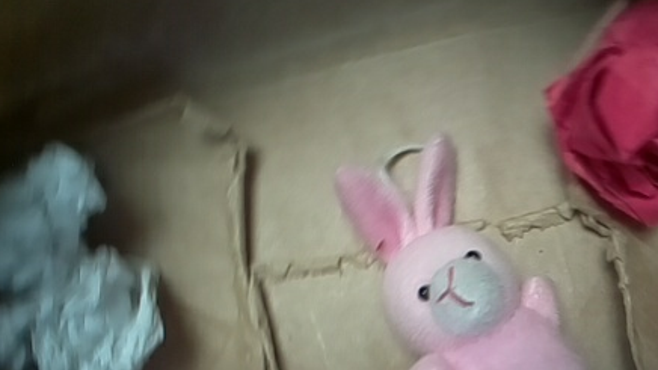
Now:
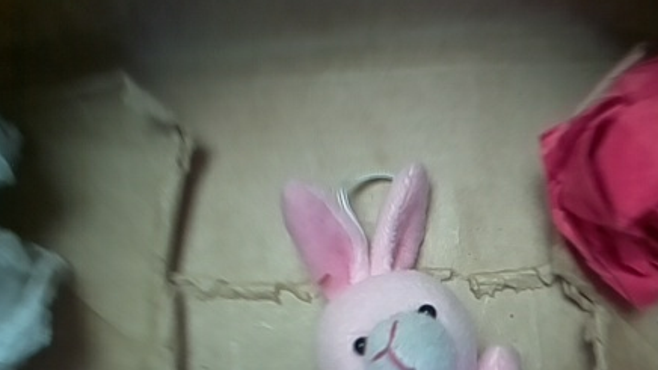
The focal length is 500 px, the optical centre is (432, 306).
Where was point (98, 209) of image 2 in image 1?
[175, 219]
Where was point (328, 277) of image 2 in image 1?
[383, 243]
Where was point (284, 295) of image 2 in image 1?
[344, 266]
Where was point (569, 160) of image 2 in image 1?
[573, 109]
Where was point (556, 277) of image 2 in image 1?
[574, 211]
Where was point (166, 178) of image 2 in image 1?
[228, 183]
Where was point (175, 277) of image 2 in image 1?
[252, 266]
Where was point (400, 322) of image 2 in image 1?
[455, 267]
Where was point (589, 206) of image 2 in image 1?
[595, 145]
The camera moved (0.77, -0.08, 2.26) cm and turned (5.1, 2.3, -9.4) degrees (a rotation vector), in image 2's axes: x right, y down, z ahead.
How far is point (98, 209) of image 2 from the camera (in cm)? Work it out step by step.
Same point in image 1: (175, 219)
Lens distortion: too large to triangulate
Depth by eye ≈ 12.9 cm
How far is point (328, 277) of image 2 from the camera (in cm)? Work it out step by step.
Same point in image 1: (383, 243)
Lens distortion: small
Without the rotation = (383, 243) rotated by (-5.1, -2.3, 9.4) degrees = (370, 279)
Parallax in x = 370 - 328 = 42 px
Pixels from centre = 370 - 432 = -62 px
Depth = (focal length * move right - pixels from centre * move ahead) / parallax = (500 * 0.77 - (-62) * 2.26) / 42 = (385 - (-140.12)) / 42 = 525.12 / 42 = 12.5 cm
